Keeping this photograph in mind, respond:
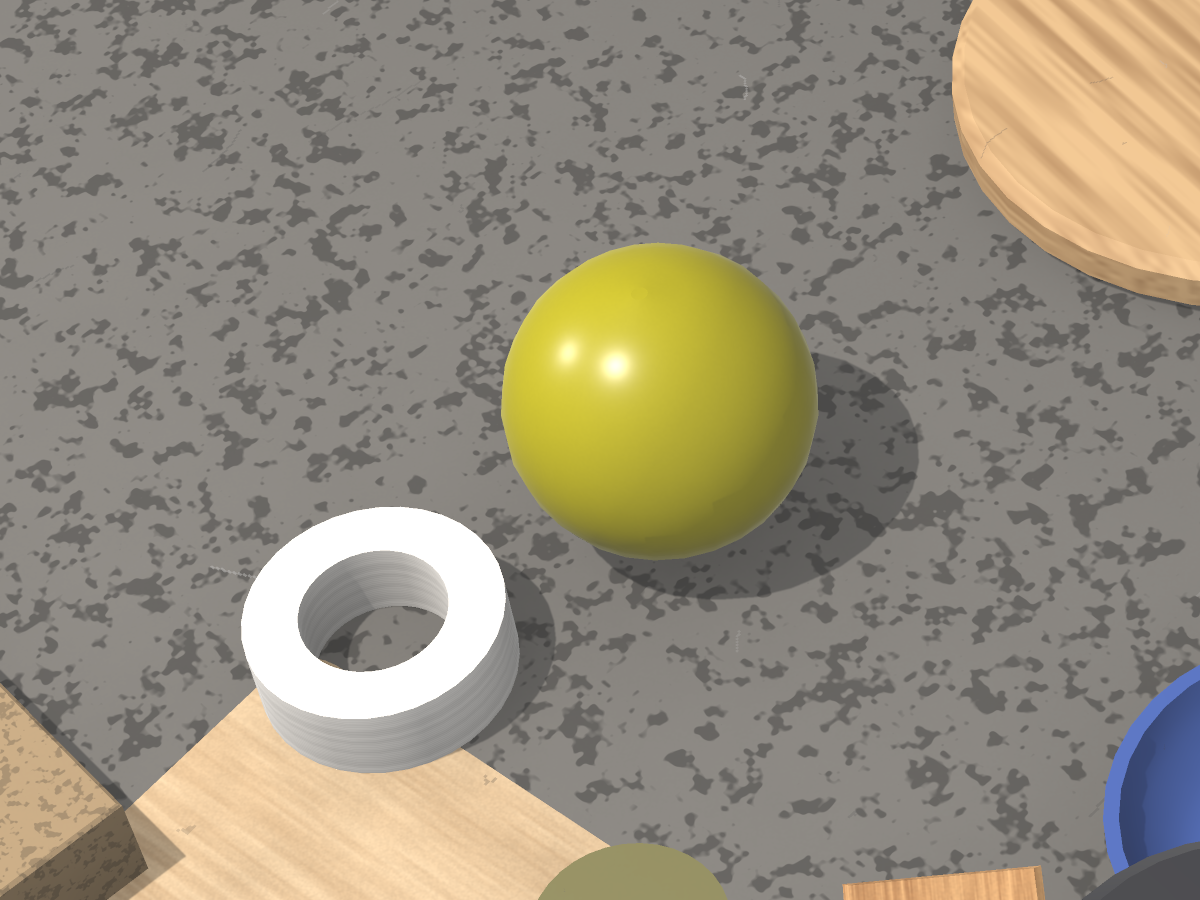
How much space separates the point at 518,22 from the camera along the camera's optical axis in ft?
2.847

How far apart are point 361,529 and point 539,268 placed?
0.099 metres

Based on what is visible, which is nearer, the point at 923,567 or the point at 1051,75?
the point at 923,567

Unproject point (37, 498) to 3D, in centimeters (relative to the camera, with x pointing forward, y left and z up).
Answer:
(78.6, 12.7, -1.1)

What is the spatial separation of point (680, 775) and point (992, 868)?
68mm

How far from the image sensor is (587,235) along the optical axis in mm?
816

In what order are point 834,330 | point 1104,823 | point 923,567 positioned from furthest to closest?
point 834,330, point 923,567, point 1104,823

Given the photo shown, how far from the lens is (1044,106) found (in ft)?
2.635

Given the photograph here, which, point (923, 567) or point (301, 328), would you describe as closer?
point (923, 567)

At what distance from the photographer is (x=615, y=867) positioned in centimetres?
51.7

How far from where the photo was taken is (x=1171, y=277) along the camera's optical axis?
0.768 meters

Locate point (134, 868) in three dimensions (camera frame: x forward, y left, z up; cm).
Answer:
(71.0, 9.5, -8.5)

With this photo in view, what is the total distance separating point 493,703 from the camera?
0.725 m

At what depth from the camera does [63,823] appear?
69.5cm

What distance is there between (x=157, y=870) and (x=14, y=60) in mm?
258

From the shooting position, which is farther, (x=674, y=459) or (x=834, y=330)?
(x=834, y=330)

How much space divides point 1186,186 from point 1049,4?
6.9 centimetres

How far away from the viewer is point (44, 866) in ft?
2.265

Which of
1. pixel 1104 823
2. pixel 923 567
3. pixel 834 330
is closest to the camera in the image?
pixel 1104 823

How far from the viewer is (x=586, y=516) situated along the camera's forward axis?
71.7cm

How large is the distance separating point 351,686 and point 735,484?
0.291 feet

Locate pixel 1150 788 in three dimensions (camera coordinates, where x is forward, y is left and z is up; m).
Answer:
(0.678, -0.107, -0.066)

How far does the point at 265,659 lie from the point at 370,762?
30 millimetres
